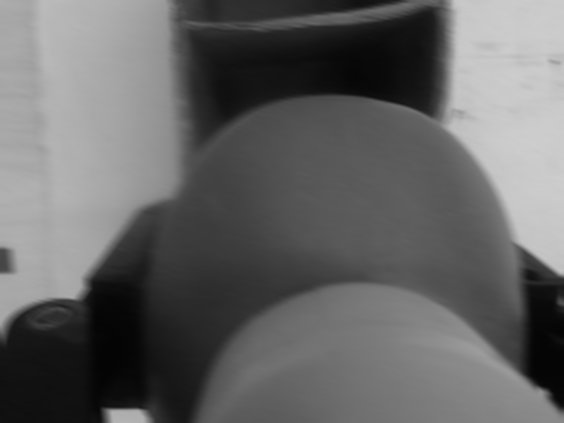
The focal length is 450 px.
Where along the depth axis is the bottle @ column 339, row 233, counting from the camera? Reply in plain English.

The bottle @ column 339, row 233 is at a depth of 70 millimeters.

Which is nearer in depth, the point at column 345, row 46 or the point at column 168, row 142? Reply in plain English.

Between the point at column 345, row 46 and the point at column 168, row 142, the one more in the foreground is the point at column 345, row 46.

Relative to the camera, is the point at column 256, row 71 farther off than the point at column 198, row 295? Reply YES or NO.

YES.

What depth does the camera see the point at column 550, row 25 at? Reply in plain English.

The estimated depth of the point at column 550, row 25 from the camera is 335 millimeters.

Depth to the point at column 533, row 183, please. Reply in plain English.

The point at column 533, row 183 lies at roughly 361 millimeters from the camera.

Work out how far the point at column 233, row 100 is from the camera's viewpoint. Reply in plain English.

The distance between the camera and the point at column 233, row 100 comes out to 317 millimeters.

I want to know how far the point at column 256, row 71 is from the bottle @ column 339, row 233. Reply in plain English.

The vector from the point at column 256, row 71 to the bottle @ column 339, row 233 has a length of 263 millimeters.

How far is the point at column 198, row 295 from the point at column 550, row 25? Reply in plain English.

The segment joining the point at column 198, row 295 and the point at column 550, row 25 has a length of 369 millimeters.

